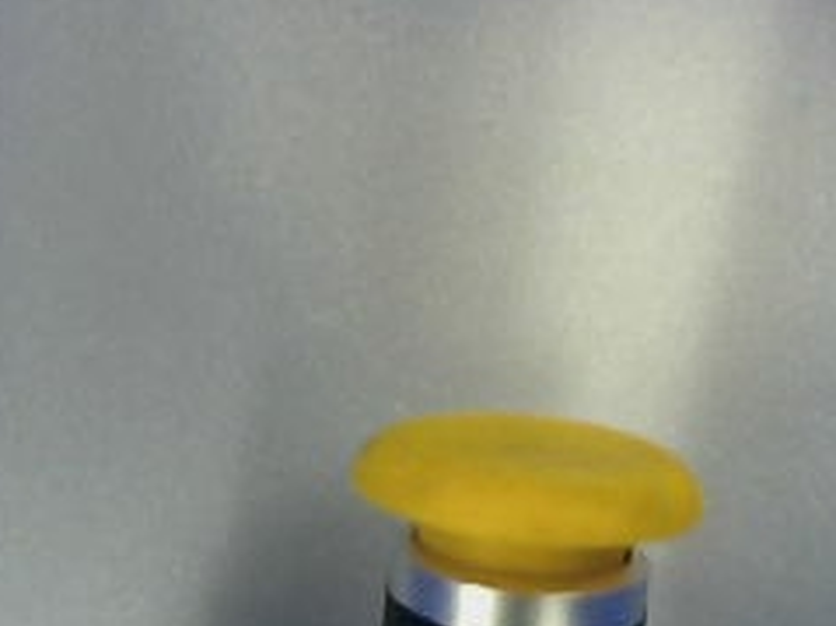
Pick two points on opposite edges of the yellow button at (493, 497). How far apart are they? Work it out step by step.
True size ≈ 3.9 cm
Opposite edges: (356, 484), (697, 518)
Apparent size = √((697 - 356)² + (518 - 484)²) = 343 px
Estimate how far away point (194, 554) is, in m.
0.207
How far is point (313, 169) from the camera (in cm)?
19.9
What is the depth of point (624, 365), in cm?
20.5
